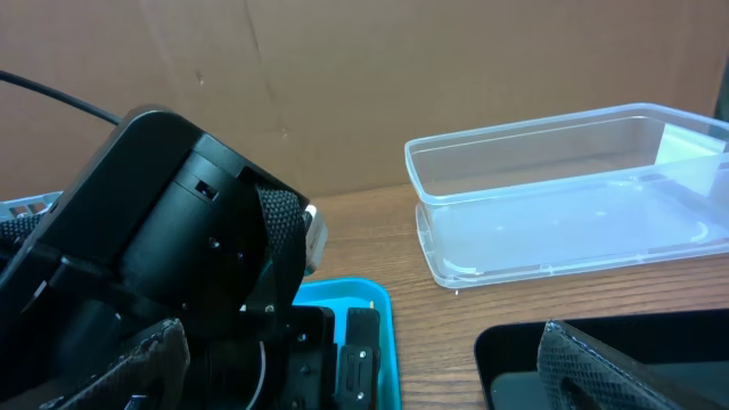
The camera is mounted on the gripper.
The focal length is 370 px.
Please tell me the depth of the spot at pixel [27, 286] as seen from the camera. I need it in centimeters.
10.2cm
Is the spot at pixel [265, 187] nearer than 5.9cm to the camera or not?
No
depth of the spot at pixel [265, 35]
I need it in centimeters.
51.7cm
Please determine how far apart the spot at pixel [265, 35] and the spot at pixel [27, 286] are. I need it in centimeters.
49.1cm
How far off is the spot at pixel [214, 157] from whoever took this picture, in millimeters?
118mm
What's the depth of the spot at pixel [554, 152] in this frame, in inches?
19.1in
